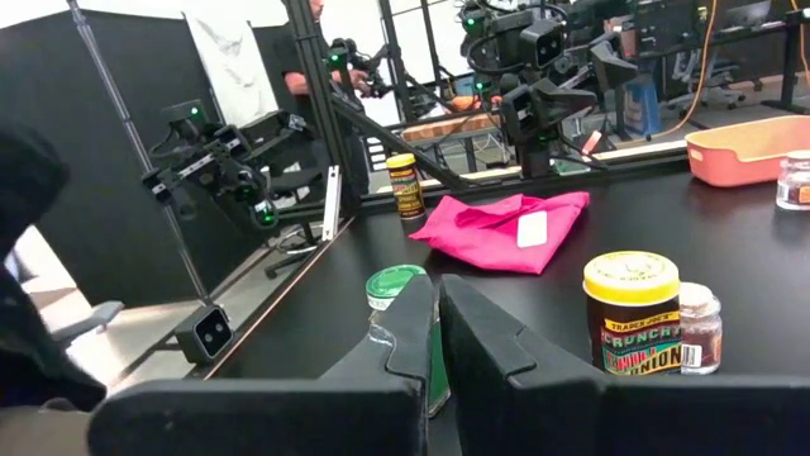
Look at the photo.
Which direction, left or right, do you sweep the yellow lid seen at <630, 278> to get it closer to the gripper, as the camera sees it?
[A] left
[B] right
[A]
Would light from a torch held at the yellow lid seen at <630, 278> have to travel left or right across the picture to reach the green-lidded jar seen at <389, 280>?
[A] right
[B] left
[B]
